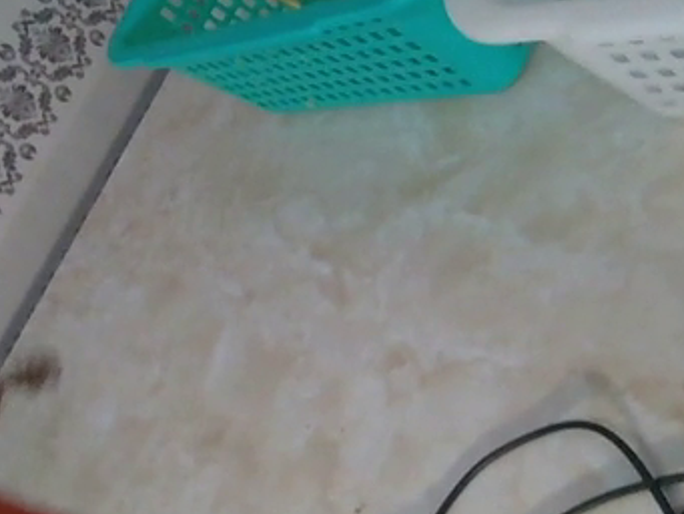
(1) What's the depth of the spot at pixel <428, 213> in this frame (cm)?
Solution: Roughly 38.9 centimetres from the viewpoint.
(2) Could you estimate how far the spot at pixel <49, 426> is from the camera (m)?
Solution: Looks like 0.516 metres.
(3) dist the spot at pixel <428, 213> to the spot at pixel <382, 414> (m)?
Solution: Straight line: 0.103 metres.
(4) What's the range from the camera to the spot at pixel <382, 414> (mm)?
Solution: 346 millimetres, roughly.
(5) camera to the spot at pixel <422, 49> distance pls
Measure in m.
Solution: Its depth is about 0.360 metres.
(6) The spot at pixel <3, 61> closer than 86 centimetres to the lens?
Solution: yes
